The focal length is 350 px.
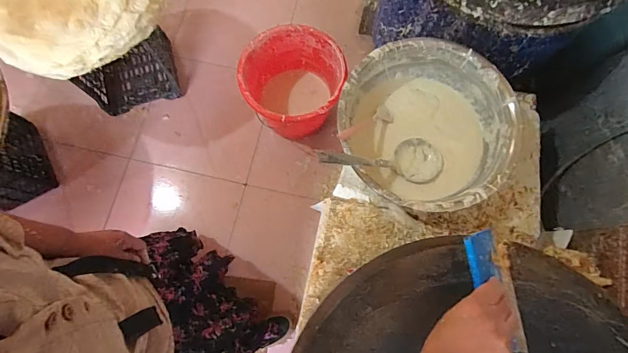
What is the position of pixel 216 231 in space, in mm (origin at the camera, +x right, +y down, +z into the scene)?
(-386, 217, 1373)

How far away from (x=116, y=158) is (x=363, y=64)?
1.135 meters

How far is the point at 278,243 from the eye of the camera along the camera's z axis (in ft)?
4.481

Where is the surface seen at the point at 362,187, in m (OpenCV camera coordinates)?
(0.114, 0.027, 0.820)

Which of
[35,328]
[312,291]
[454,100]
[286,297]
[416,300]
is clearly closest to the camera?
[35,328]

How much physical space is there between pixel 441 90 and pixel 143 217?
1178mm

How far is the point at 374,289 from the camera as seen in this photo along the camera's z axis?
0.500 meters

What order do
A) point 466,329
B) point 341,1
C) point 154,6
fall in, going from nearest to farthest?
point 466,329, point 154,6, point 341,1

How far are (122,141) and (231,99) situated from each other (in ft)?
1.555

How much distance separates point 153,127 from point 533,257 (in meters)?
1.409

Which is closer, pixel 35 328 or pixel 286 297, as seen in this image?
pixel 35 328

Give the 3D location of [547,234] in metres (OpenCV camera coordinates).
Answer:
(0.643, 0.160, 0.958)

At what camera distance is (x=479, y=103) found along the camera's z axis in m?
0.837

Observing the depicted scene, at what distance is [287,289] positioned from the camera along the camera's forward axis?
129.7 cm

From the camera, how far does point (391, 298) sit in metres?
0.494

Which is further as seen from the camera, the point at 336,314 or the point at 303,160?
the point at 303,160

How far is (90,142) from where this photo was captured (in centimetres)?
141.4

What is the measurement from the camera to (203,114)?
4.856 feet

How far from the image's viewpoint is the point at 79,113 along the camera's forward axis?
1421 mm

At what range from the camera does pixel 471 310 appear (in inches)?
15.86

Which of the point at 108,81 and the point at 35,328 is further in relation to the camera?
the point at 108,81

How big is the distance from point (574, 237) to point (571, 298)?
1.662 ft

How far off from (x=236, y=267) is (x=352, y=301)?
3.010 ft
